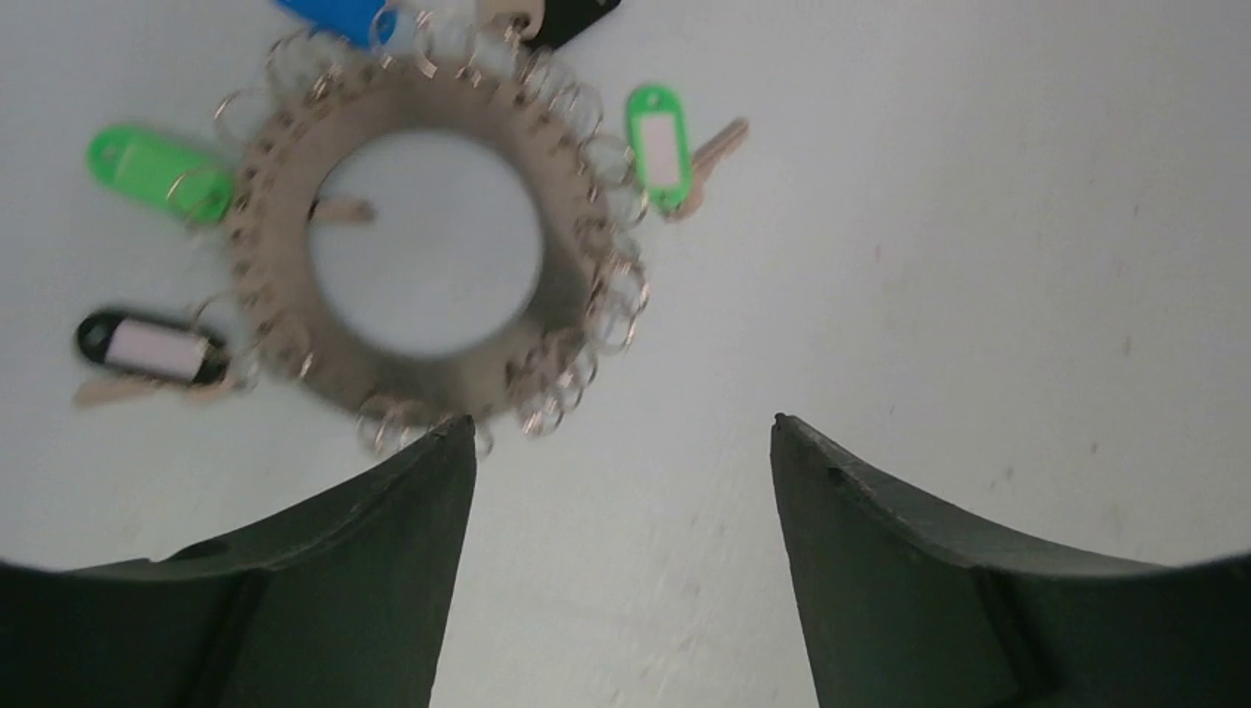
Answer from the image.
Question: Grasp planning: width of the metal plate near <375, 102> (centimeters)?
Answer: approx. 13.4 cm

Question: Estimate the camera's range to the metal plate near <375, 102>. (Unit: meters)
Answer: approx. 0.235 m

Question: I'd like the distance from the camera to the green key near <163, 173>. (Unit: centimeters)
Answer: approx. 22.1 cm

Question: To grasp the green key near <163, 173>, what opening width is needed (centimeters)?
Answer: approx. 2.3 cm

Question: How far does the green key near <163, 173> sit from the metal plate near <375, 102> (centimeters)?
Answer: approx. 7.7 cm

